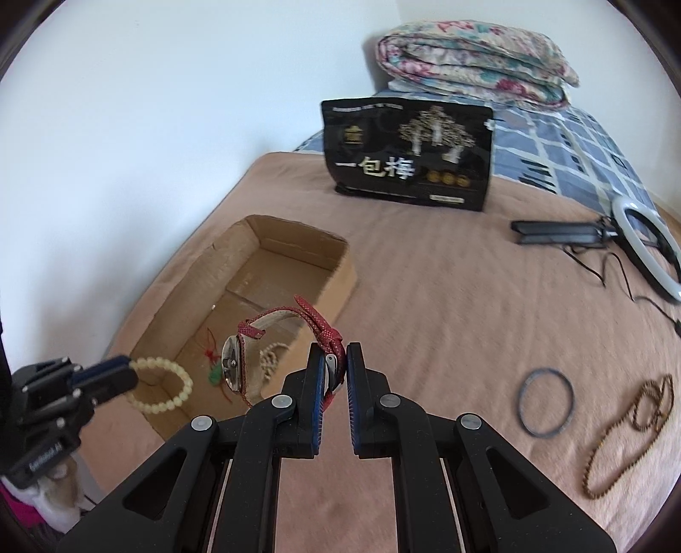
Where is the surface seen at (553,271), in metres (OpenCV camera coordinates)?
(0.273, -0.014, 0.244)

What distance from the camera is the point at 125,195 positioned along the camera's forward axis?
316 mm

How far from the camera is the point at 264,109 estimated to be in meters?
0.491

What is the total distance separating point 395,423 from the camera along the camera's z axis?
0.071 metres

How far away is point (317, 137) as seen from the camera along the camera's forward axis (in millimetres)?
623

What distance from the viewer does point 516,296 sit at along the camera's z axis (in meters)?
0.242

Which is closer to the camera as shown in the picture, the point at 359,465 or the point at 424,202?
the point at 359,465

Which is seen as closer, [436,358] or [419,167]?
[436,358]

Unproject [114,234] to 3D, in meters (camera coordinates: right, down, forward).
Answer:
(-0.371, -0.081, 0.319)

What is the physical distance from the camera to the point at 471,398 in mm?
197

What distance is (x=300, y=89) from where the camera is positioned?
1.806 ft

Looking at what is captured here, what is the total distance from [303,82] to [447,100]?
0.493m

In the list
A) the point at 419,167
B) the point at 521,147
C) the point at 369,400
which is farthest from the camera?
the point at 521,147

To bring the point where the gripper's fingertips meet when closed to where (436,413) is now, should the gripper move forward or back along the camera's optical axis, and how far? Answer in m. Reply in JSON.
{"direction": "forward", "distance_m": 0.069}

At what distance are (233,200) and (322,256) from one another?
0.934ft

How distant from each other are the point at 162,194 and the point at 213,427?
18.29 inches

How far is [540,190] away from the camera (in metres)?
0.322

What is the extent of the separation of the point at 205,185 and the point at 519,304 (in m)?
0.553

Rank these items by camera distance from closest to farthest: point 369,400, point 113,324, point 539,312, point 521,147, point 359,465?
point 369,400
point 359,465
point 539,312
point 113,324
point 521,147

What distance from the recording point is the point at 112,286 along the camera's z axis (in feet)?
1.104

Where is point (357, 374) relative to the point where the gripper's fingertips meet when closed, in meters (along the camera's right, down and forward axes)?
(0.007, -0.001, -0.034)

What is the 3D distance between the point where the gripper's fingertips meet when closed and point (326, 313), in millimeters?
115

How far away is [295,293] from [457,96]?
3.004 feet

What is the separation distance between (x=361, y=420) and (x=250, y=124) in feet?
1.970

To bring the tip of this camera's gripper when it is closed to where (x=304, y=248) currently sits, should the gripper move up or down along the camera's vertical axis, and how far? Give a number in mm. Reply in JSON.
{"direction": "up", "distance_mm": 78}

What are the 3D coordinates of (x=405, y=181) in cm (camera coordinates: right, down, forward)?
(9.7, -14.1, 33.6)
